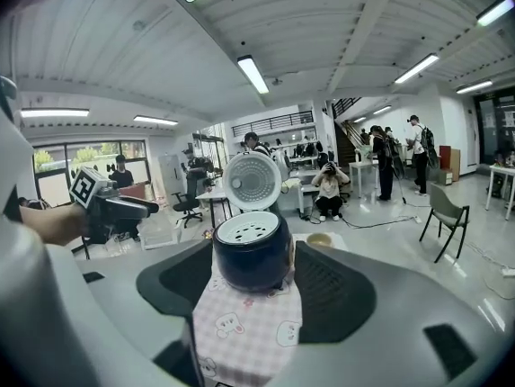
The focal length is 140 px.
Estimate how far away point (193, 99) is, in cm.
290.5
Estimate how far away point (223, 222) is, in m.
0.532
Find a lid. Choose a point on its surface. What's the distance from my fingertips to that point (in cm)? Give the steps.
Where the fingertips would meet: pixel (245, 239), depth ≈ 10.7 cm
Lid: pixel (253, 182), depth ≈ 61.0 cm
Forward = object depth − fingertip depth = 61.0 − 10.7 = 50.3 cm
Right of the fingertips ≈ 0.1 cm
Down from the fingertips ≈ -2.4 cm
Total distance = √(forward² + right² + down²) = √(50.3² + 0.1² + (-2.4)²) = 50.4 cm
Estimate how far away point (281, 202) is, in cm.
245.8
